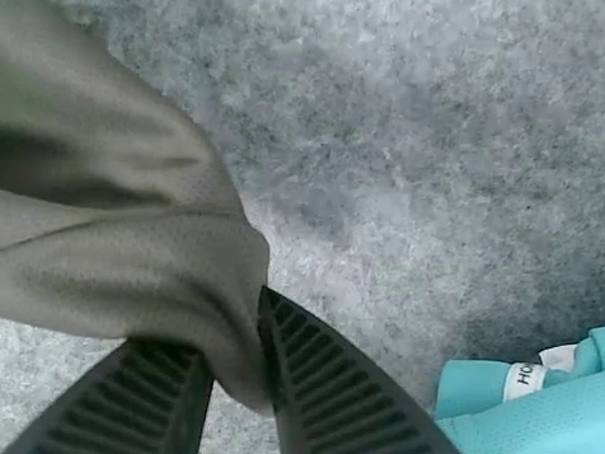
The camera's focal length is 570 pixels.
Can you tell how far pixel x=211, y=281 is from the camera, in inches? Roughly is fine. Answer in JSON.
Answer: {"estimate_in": 5}
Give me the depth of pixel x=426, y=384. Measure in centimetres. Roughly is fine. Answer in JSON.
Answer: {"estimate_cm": 21}
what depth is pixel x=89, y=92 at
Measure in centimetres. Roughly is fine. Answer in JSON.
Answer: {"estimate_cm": 14}
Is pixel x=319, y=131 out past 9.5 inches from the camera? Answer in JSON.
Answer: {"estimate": false}
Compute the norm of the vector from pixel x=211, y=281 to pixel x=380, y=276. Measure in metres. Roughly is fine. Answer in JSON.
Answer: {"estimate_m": 0.09}
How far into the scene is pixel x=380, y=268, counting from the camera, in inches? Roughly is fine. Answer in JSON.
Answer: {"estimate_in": 8}
